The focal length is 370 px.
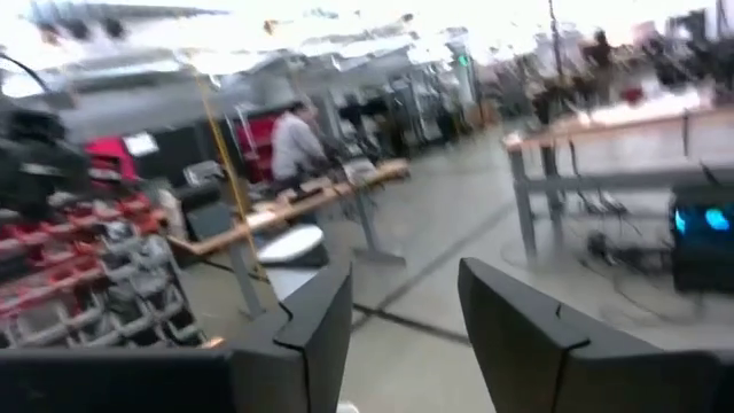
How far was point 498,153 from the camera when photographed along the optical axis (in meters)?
5.324

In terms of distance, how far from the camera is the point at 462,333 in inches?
79.73

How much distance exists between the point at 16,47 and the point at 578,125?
456.1 cm

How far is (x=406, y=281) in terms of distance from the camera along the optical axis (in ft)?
9.070

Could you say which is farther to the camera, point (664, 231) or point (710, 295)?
point (664, 231)

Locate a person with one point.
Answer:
(296, 145)

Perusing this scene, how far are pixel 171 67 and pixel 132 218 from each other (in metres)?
2.982

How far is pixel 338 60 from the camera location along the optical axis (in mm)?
4911

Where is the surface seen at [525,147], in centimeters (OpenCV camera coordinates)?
(98.3, -38.7, 231.2)

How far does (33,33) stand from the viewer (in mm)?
3285

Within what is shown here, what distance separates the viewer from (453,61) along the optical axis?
5.023m

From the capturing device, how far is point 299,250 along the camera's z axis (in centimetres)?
218.0

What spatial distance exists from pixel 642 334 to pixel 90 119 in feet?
16.535

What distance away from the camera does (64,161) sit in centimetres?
44.2

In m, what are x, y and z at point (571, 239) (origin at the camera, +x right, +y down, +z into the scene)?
(1.491, 0.220, 2.709)

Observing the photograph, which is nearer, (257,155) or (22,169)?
(22,169)

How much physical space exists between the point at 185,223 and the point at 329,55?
135.75 inches

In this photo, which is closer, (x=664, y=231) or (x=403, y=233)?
(x=664, y=231)
